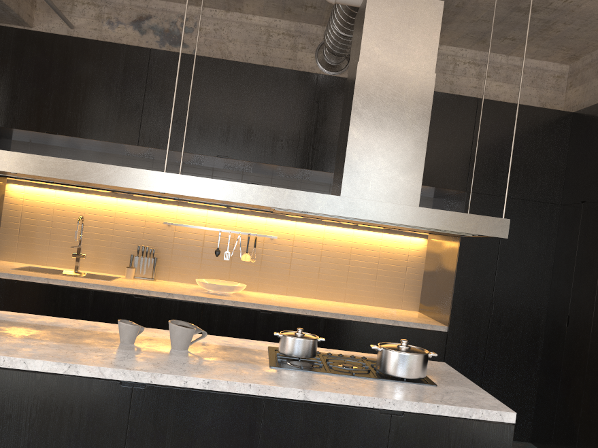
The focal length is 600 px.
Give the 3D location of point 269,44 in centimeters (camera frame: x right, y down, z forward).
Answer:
(-30, -187, 631)

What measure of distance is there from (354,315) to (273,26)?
3.13m

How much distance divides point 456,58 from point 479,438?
15.8ft

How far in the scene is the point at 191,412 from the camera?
8.16ft

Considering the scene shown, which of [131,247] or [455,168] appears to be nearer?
[455,168]

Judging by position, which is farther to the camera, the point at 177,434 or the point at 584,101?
the point at 584,101

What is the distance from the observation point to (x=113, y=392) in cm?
246

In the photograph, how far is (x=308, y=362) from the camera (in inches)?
121

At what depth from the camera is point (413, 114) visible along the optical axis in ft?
9.37

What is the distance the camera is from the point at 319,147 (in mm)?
5303

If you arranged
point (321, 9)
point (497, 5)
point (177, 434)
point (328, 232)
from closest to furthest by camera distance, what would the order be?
point (177, 434) < point (497, 5) < point (321, 9) < point (328, 232)

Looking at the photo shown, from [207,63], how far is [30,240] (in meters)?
2.62

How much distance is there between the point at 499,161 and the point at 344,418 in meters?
3.58

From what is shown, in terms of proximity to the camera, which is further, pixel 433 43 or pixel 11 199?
pixel 11 199

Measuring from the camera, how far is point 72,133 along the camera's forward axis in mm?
5158

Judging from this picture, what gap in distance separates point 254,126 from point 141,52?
1142mm

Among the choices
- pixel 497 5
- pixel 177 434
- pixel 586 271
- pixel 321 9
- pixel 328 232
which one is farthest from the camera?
pixel 328 232

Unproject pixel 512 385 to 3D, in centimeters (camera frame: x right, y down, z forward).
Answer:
(193, 146, 540)

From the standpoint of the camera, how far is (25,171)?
2663 millimetres

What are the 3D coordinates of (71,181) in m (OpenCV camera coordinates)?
(-1.09, -0.20, 2.90)

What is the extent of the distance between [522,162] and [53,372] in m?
4.39

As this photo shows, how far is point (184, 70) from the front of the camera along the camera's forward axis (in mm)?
5229

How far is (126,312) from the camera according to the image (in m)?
5.17
